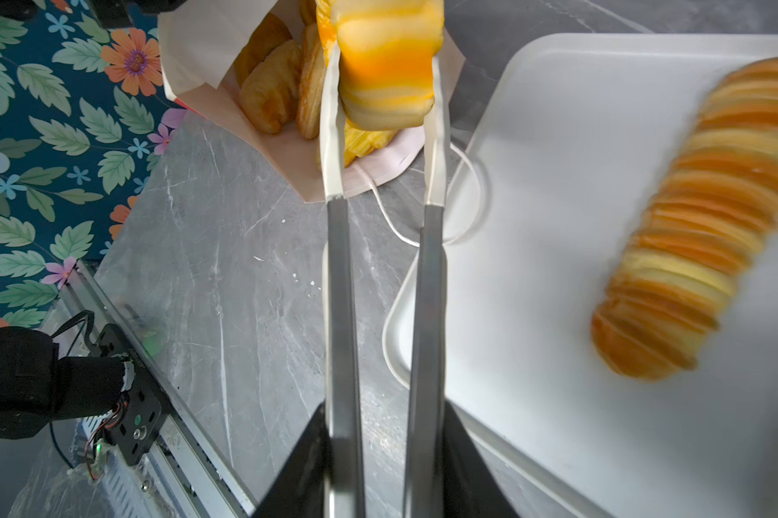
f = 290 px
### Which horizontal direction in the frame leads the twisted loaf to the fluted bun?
left

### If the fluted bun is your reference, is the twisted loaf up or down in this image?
down

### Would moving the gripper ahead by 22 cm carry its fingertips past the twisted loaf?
yes

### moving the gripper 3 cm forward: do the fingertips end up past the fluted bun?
no

